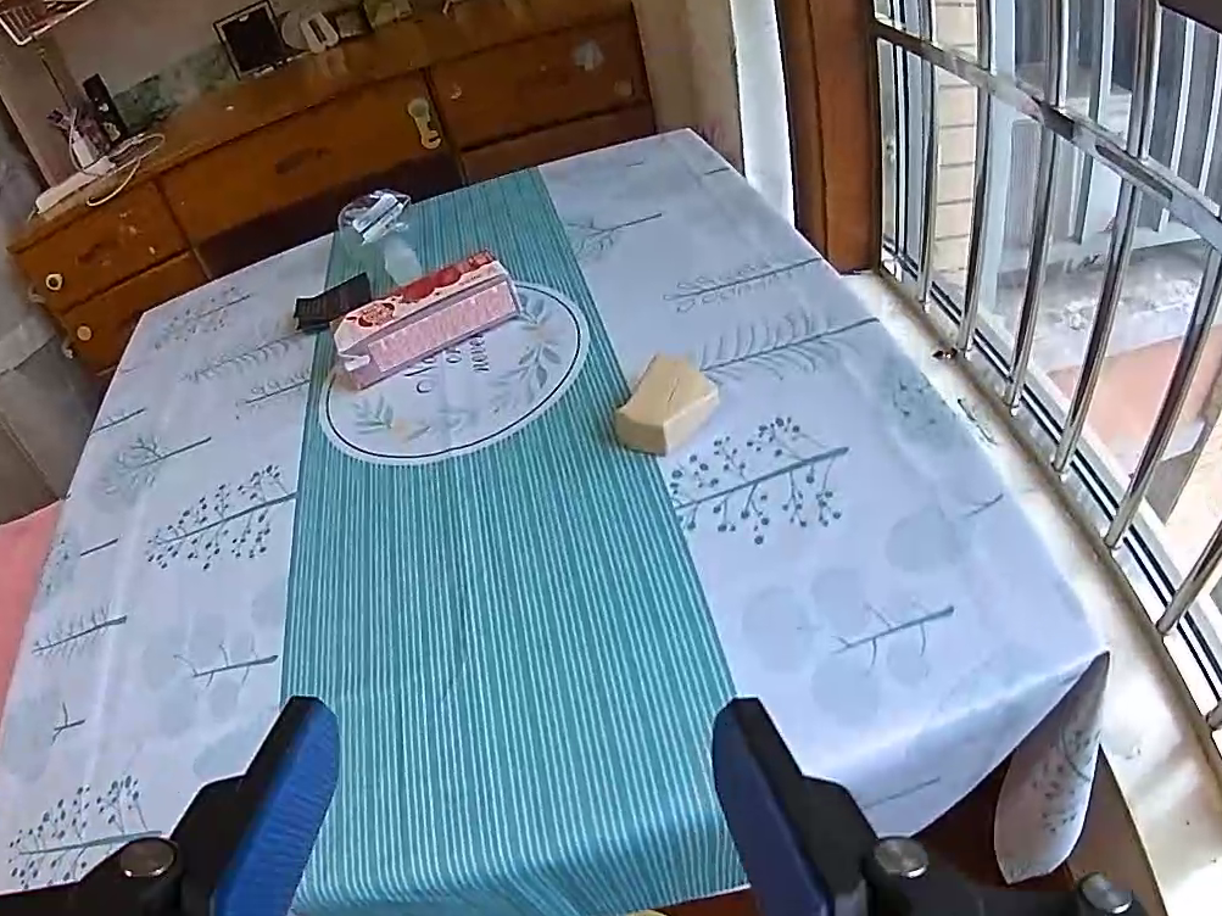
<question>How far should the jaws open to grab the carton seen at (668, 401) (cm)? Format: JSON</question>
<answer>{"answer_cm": 4.4}</answer>
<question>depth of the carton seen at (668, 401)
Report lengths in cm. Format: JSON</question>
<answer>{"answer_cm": 41.1}</answer>
